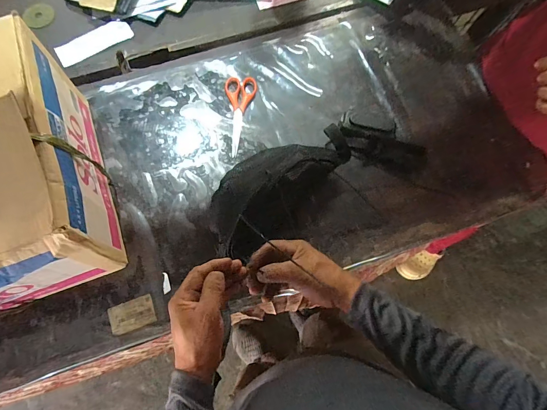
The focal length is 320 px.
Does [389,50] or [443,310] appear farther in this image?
[443,310]

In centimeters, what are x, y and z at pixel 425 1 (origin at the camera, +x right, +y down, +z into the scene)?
(34.8, -47.4, 78.4)

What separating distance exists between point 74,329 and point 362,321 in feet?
1.53

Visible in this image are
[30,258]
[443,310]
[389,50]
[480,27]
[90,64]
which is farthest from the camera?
[443,310]

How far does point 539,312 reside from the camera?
142.3cm

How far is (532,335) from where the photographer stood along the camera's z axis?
1410 millimetres

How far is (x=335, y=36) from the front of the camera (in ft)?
2.44

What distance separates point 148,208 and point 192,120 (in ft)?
0.67

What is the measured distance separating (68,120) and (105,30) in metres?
0.34

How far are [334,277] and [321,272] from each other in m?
0.02

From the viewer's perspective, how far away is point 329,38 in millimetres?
741

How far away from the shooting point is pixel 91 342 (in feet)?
1.64

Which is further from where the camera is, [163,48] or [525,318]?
[525,318]

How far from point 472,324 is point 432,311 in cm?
16.0

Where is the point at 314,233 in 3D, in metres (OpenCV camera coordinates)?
(0.071, 0.051, 0.577)

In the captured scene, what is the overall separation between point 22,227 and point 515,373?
0.56 metres

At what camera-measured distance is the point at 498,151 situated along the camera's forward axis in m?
0.69

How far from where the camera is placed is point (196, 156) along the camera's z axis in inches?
24.37

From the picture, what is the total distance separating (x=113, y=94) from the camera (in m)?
0.64

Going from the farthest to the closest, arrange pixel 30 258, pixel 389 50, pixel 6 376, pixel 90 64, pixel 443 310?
pixel 443 310
pixel 389 50
pixel 90 64
pixel 6 376
pixel 30 258

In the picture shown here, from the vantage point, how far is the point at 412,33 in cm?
77.7

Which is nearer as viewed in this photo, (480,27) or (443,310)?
(480,27)

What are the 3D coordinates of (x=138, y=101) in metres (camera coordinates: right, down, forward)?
(-0.287, -0.218, 0.640)
